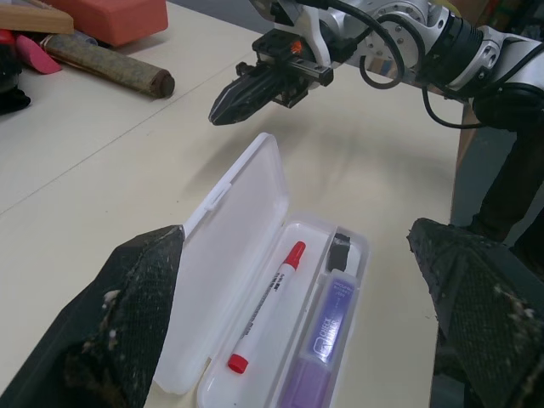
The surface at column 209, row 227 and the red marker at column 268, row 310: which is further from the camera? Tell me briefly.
Farther: the red marker at column 268, row 310
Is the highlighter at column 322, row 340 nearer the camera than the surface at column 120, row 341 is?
no
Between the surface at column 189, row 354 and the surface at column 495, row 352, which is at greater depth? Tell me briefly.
It's the surface at column 189, row 354.
